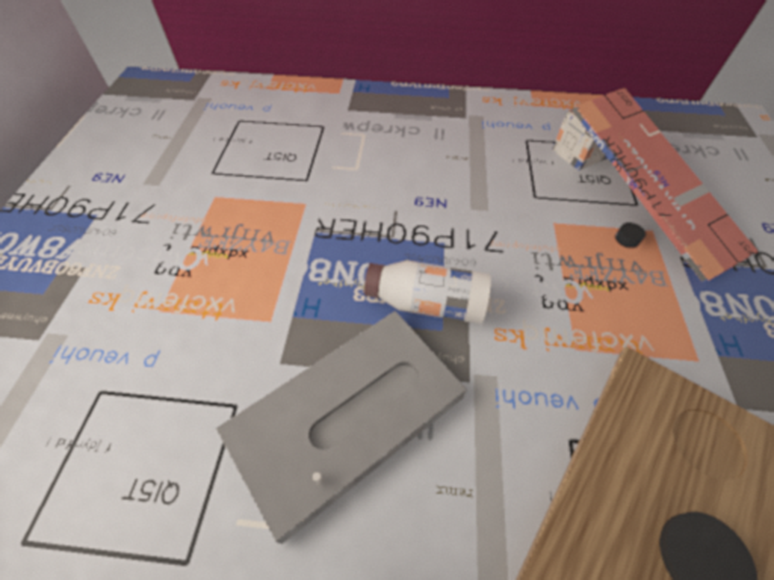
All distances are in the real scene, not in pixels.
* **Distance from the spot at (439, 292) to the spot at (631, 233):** 22 cm
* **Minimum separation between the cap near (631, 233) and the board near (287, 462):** 24 cm
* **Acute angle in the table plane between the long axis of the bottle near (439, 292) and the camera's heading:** 80 degrees
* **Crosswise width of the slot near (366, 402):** 2 cm
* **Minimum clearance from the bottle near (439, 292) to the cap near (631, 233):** 16 cm
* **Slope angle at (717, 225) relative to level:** 16 degrees
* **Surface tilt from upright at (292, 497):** 90 degrees
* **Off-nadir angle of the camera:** 35 degrees
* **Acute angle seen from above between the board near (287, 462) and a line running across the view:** 37 degrees
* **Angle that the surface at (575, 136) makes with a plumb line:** 0 degrees
